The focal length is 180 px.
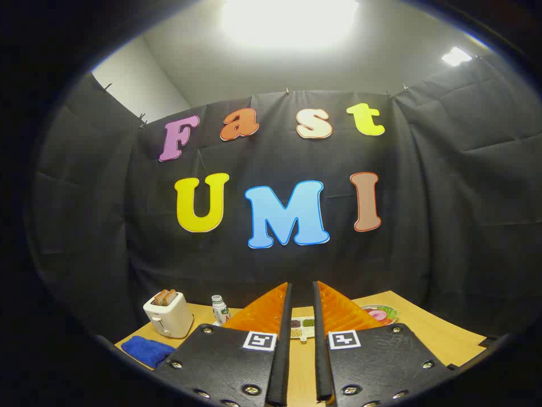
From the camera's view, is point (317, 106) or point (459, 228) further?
point (317, 106)

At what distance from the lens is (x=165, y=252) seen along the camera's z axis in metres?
0.905

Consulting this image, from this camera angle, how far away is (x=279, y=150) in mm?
914

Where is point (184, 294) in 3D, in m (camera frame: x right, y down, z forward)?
(-0.531, 0.576, 0.864)

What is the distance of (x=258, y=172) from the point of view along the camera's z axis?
0.909m

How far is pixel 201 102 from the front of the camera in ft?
5.219

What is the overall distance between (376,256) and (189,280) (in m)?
1.003

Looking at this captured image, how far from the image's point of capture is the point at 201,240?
2.922 feet

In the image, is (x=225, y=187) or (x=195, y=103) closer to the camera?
(x=225, y=187)

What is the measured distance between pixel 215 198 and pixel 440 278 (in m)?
1.264

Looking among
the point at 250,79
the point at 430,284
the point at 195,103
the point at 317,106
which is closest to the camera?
the point at 430,284

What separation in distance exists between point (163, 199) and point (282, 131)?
0.794 m

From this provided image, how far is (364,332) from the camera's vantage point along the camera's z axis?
0.059m

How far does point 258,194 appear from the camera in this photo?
88.9 centimetres

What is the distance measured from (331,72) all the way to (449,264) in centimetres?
171.9

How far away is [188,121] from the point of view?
1.025 meters

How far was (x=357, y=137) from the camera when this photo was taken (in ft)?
2.863

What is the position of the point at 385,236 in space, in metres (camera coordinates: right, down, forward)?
(0.569, 0.190, 0.785)

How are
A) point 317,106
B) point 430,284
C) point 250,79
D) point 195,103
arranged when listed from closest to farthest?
point 430,284 < point 317,106 < point 250,79 < point 195,103

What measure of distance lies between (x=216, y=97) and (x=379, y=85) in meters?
1.479

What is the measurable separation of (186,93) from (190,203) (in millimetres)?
1688

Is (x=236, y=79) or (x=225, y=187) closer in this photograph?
(x=225, y=187)

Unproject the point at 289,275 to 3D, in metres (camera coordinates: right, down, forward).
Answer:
(0.077, 0.389, 0.819)
